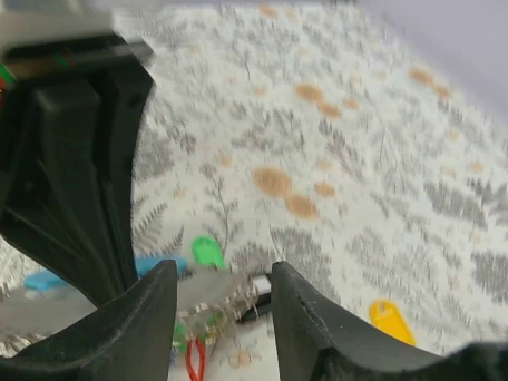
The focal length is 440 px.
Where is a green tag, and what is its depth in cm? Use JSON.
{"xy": [205, 248], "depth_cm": 36.3}
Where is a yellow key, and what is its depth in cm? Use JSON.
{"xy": [386, 318], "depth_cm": 34.1}
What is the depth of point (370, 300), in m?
0.358
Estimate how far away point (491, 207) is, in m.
0.462
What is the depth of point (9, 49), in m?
0.148
